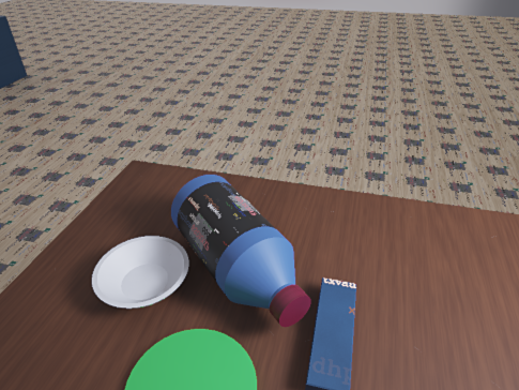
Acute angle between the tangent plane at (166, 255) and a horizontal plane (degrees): 43
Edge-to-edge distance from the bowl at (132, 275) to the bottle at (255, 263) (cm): 0.6
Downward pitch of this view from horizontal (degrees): 37
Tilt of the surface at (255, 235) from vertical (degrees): 88
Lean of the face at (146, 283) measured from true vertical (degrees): 90
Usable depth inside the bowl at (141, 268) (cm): 1.7
